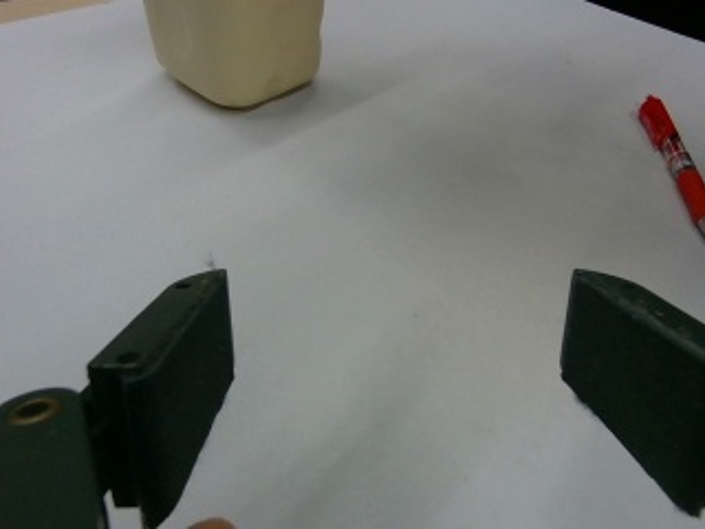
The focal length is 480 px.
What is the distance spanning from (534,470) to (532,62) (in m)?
0.33

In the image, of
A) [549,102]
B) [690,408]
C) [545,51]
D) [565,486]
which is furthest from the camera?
[545,51]

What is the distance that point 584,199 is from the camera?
0.855ft

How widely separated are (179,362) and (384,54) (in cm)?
33.8

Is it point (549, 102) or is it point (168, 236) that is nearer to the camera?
point (168, 236)

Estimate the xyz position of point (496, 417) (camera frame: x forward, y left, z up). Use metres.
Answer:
(0.167, -0.051, -0.054)

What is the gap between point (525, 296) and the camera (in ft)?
0.68

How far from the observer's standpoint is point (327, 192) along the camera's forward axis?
0.24 meters

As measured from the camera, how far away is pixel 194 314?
3.15 inches

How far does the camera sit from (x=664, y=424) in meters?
0.07

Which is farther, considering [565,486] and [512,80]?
[512,80]

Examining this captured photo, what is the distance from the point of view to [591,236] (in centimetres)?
23.9

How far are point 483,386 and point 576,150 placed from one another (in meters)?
0.19

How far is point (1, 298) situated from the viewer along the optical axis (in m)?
0.18

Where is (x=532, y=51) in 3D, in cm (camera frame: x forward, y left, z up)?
(38.8, -14.8, 17.5)

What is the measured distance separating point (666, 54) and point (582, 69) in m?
0.10

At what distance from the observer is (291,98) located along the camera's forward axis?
303 mm

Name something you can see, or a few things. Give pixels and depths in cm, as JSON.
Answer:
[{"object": "red pen", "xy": [684, 168], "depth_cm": 27.1}]
